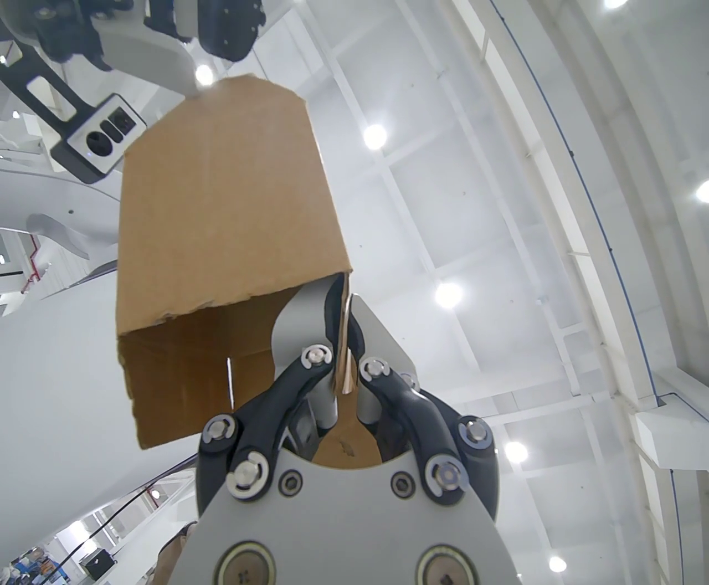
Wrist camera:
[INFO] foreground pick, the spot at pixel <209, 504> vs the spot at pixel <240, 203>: the spot at pixel <209, 504>
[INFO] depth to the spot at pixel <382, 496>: 61 mm
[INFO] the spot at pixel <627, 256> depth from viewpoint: 3555 mm
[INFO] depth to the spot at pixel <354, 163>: 4778 mm
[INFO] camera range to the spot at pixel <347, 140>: 4733 mm
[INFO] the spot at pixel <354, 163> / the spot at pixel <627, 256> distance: 4501 mm
